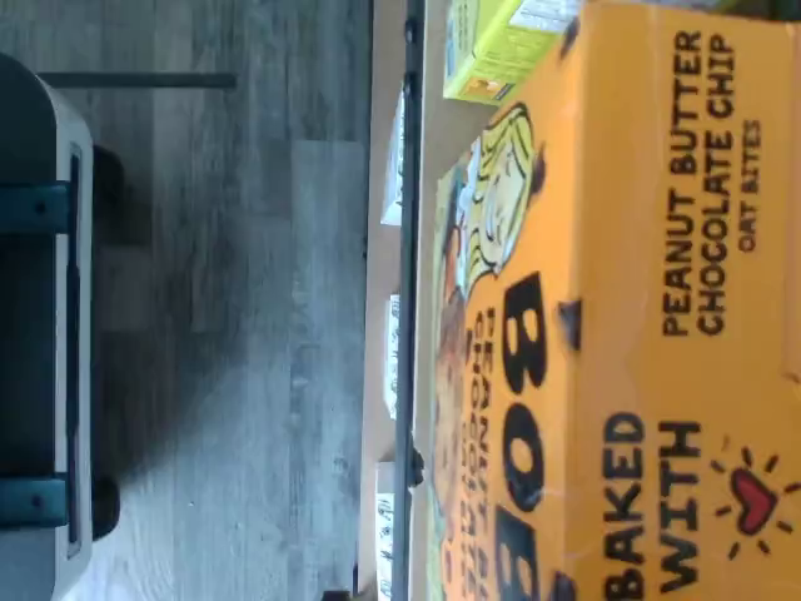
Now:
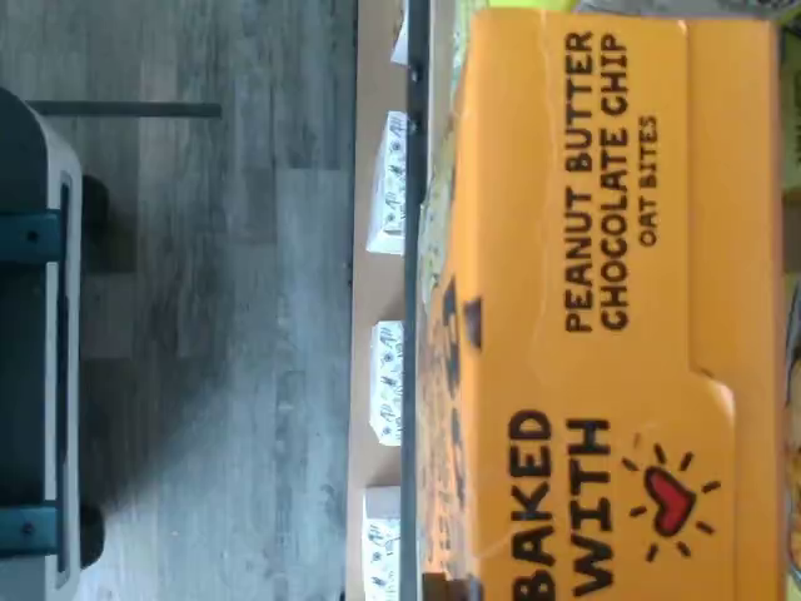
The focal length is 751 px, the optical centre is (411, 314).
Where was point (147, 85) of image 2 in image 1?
[161, 56]
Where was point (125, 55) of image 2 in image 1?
[140, 25]
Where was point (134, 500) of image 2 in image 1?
[150, 472]
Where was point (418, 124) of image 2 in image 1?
[412, 86]
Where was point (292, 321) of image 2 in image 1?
[307, 295]
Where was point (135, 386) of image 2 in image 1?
[151, 358]
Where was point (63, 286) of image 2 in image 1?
[73, 258]
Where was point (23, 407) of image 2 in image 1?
[33, 379]
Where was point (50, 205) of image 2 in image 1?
[59, 177]
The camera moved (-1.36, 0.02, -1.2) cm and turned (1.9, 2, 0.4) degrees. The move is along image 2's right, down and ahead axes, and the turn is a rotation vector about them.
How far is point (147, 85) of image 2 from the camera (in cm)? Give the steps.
In image 1: (161, 56)
Lens distortion: small
Without the rotation = (161, 56) rotated by (-1.9, -2, -0.4) degrees = (133, 82)
Shift in x = 133 - 147 = -14 px
Pixels from centre = 133 - 411 = -278 px
Depth = (focal length * move right - pixels from centre * move ahead) / shift = (751 * (-1.36) - (-278) * (-1.2)) / (-14) = (-1021.36 - 333.6) / (-14) = -1354.96 / (-14) = 96.8 cm
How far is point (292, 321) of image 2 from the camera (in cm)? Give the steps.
In image 1: (307, 295)
Lens distortion: small
Without the rotation = (307, 295) rotated by (-1.9, -2, -0.4) degrees = (280, 321)
Shift in x = 280 - 292 = -12 px
Pixels from centre = 280 - 411 = -131 px
Depth = (focal length * move right - pixels from centre * move ahead) / shift = (751 * (-1.36) - (-131) * (-1.2)) / (-12) = (-1021.36 - 157.2) / (-12) = -1178.56 / (-12) = 98.2 cm
